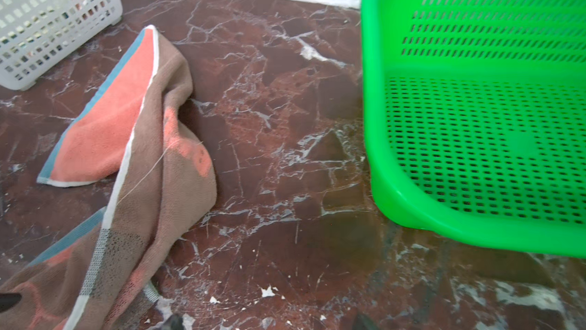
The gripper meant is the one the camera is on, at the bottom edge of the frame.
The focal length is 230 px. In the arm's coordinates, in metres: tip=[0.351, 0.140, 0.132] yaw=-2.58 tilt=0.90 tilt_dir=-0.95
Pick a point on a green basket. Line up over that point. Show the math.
Green basket: pixel (485, 57)
Spot straight below the gripper: (273, 315)
Gap right in the picture ≈ 0.258 m
Gap up in the picture ≈ 0.254 m
Picture right, in the arm's axes = (cos(yaw), sin(yaw)) = (cos(-2.58), sin(-2.58)) = (-0.846, -0.533)
Picture up, in the arm's axes = (-sin(yaw), cos(yaw)) = (0.533, -0.846)
Move = gap right · picture right + gap up · picture up = 0.258 · (-0.846, -0.533) + 0.254 · (0.533, -0.846) = (-0.083, -0.352) m
Goal = tip + move = (0.351, 0.140) + (-0.083, -0.352) = (0.268, -0.212) m
Length of the move = √((-0.083)² + (-0.352)²) = 0.362 m
Lined up to begin with (within 0.02 m)? 0.362 ≥ 0.02, so no
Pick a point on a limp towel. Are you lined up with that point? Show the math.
Limp towel: pixel (85, 287)
Spot straight below the gripper: (273, 315)
Gap right in the picture ≈ -0.133 m
Gap up in the picture ≈ 0.019 m
Picture right, in the arm's axes = (cos(yaw), sin(yaw)) = (cos(-2.58), sin(-2.58)) = (-0.846, -0.533)
Picture up, in the arm's axes = (-sin(yaw), cos(yaw)) = (0.533, -0.846)
Move = gap right · picture right + gap up · picture up = -0.133 · (-0.846, -0.533) + 0.019 · (0.533, -0.846) = (0.123, 0.055) m
Goal = tip + move = (0.351, 0.140) + (0.123, 0.055) = (0.474, 0.195) m
Length of the move = √(0.123² + 0.055²) = 0.135 m
Lined up (within 0.02 m)? 0.135 ≥ 0.02, so no
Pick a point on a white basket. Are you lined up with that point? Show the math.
White basket: pixel (16, 27)
Spot straight below the gripper: (273, 315)
Gap right in the picture ≈ -0.293 m
Gap up in the picture ≈ 0.289 m
Picture right, in the arm's axes = (cos(yaw), sin(yaw)) = (cos(-2.58), sin(-2.58)) = (-0.846, -0.533)
Picture up, in the arm's axes = (-sin(yaw), cos(yaw)) = (0.533, -0.846)
Move = gap right · picture right + gap up · picture up = -0.293 · (-0.846, -0.533) + 0.289 · (0.533, -0.846) = (0.402, -0.088) m
Goal = tip + move = (0.351, 0.140) + (0.402, -0.088) = (0.753, 0.052) m
Length of the move = √(0.402² + (-0.088)²) = 0.412 m
Lined up (within 0.02 m)? 0.412 ≥ 0.02, so no
